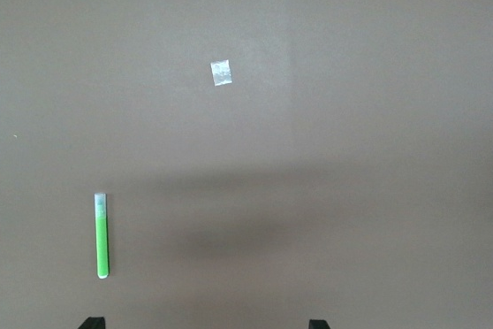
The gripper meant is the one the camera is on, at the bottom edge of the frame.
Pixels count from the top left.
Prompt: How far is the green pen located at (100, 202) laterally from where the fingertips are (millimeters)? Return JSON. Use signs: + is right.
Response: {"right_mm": -180}

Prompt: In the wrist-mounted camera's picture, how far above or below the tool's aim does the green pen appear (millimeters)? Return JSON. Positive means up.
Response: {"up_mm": 24}

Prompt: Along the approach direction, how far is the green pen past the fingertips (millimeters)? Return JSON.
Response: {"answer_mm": 341}

